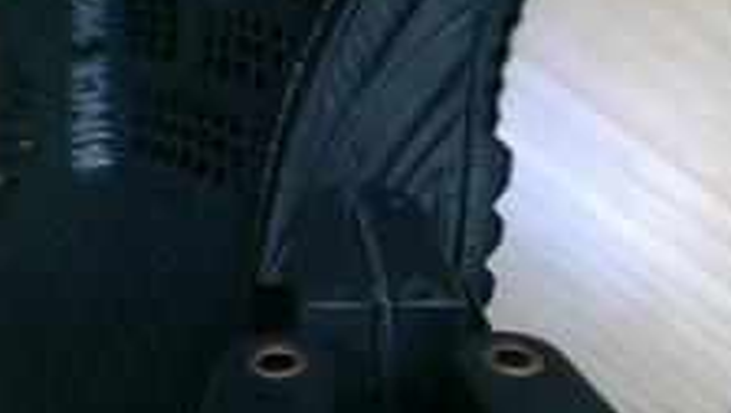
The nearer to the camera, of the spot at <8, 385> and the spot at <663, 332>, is the spot at <8, 385>.
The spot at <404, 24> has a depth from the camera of 11 centimetres.
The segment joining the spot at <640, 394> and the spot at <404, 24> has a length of 15 centimetres.
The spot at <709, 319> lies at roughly 22 centimetres from the camera.
